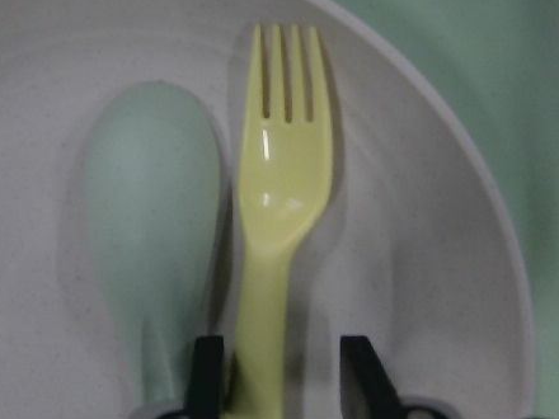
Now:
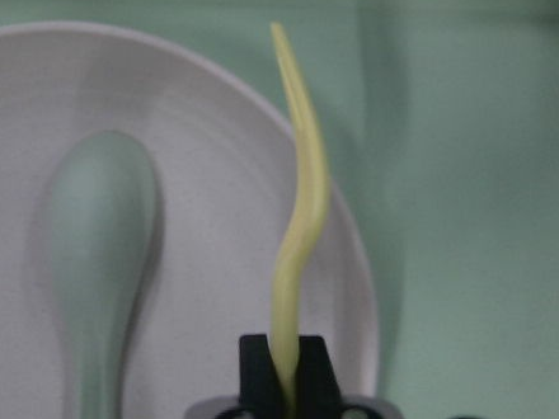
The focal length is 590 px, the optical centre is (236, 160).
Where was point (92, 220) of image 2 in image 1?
[142, 196]
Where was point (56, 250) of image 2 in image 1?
[98, 237]
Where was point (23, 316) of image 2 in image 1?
[62, 319]
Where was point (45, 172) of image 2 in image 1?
[75, 138]
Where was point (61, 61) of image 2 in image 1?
out of view
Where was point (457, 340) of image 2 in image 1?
out of view
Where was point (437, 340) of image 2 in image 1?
out of view
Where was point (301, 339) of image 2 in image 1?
on the gripper
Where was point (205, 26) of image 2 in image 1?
out of view
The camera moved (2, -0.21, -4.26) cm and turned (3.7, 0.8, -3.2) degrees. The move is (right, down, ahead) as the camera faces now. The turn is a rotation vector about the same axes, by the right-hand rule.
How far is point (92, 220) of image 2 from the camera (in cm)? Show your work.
Same point in image 1: (142, 196)
Lens distortion: small
Without the rotation = (142, 196) rotated by (-3.7, -0.8, 3.2) degrees = (130, 229)
Parallax in x = 130 - 92 = 38 px
Pixels from centre = 130 - 236 = -106 px
Depth = (focal length × move right - pixels from centre × move ahead) / parallax = (590 × 2 - (-106) × (-4.26)) / 38 = (1180 - 451.56) / 38 = 728.44 / 38 = 19.2 cm
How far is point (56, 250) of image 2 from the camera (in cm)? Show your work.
Same point in image 1: (98, 237)
Lens distortion: small
Without the rotation = (98, 237) rotated by (-3.7, -0.8, 3.2) degrees = (83, 268)
Parallax in x = 83 - 56 = 27 px
Pixels from centre = 83 - 236 = -153 px
Depth = (focal length × move right - pixels from centre × move ahead) / parallax = (590 × 2 - (-153) × (-4.26)) / 27 = (1180 - 651.78) / 27 = 528.22 / 27 = 19.6 cm
